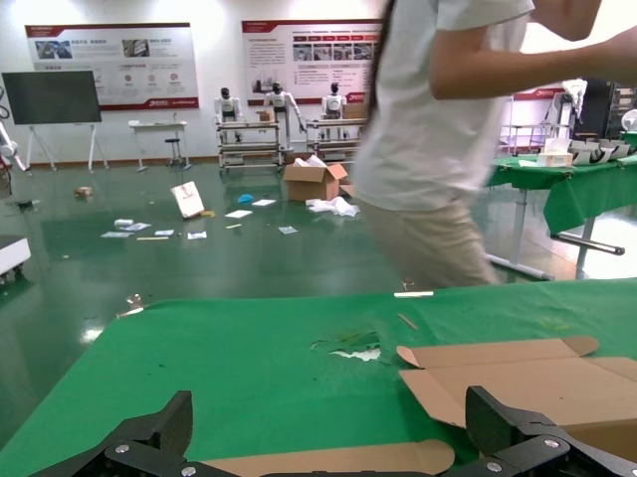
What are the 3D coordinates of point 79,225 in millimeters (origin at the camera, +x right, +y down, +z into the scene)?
(-2464, -120, 4032)

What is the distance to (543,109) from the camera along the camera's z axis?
753.4 centimetres

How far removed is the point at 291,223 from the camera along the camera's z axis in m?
3.912

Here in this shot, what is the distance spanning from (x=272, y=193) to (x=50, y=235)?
250.0cm

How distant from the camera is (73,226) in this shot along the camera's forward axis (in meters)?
3.997

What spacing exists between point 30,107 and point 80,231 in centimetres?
438.4

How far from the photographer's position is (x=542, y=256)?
286.5cm

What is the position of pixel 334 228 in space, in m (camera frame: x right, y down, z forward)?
(0.181, -0.082, 3.735)

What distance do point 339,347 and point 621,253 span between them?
3.181m

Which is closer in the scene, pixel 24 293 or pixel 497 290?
pixel 497 290

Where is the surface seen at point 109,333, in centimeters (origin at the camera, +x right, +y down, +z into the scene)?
(-34.3, 16.2, 64.7)

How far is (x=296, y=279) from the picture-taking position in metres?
2.691

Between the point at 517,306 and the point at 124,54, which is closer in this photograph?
the point at 517,306

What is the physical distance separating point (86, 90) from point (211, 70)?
2174mm

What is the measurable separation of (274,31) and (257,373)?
738.7cm

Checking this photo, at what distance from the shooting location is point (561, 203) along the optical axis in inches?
85.62

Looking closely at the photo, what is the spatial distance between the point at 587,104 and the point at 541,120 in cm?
90.1

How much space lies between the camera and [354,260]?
117.37 inches

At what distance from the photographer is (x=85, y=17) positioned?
6455 mm

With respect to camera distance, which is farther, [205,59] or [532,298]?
[205,59]

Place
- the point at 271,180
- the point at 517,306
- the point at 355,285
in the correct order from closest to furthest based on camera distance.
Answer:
the point at 517,306
the point at 355,285
the point at 271,180

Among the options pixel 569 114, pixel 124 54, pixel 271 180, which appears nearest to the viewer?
pixel 271 180

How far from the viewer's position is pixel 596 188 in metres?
2.302
